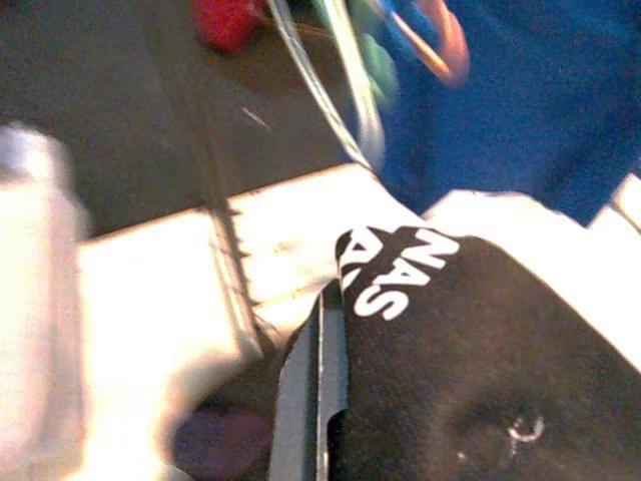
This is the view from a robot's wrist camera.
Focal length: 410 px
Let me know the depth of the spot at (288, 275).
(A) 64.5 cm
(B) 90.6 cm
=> B
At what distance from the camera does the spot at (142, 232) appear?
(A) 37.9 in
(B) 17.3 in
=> A
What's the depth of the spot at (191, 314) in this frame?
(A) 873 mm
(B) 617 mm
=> A
